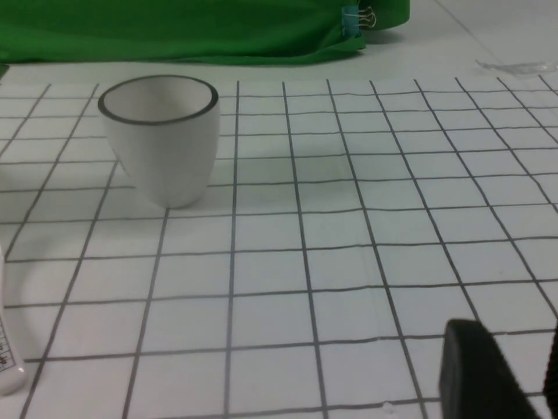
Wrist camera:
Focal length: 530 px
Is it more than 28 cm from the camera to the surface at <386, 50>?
yes
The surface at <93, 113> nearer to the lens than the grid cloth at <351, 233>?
no
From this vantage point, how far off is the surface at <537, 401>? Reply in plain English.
The distance between the camera and the surface at <537, 401> comes out to 25.8 cm.
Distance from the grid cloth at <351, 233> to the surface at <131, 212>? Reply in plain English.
The Euclidean distance from the surface at <131, 212> to the grid cloth at <351, 233> measures 16.0 cm.
